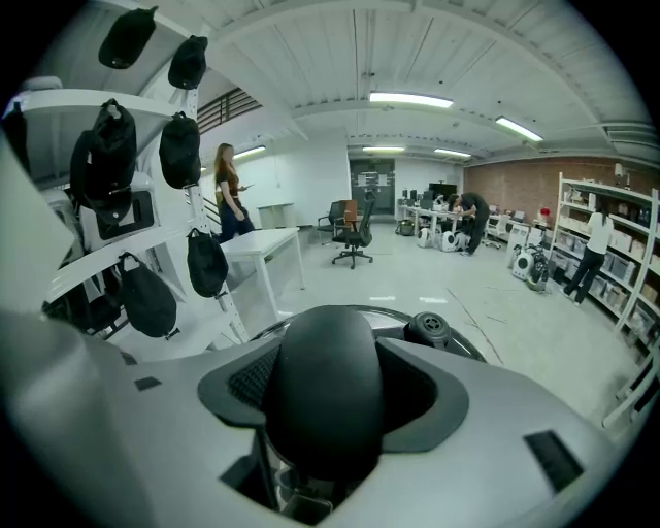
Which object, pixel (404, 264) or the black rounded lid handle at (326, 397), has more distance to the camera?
pixel (404, 264)
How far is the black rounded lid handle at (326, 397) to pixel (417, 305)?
1.77 m
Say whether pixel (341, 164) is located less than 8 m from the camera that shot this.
yes
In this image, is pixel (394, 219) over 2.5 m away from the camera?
yes
